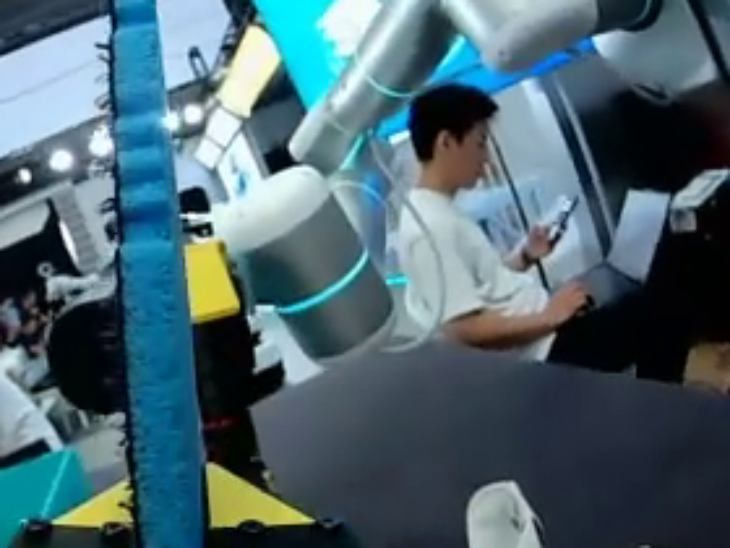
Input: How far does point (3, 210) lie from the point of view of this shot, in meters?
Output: 5.11
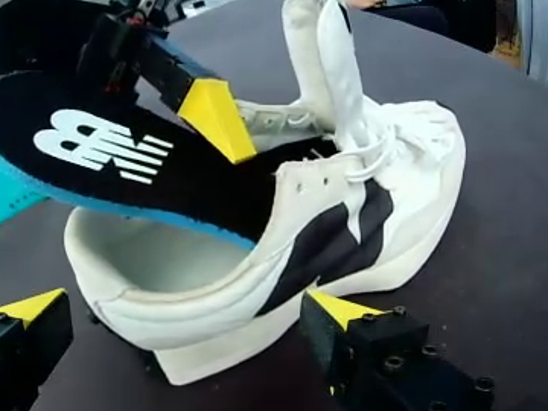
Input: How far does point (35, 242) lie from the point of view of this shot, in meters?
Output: 0.30
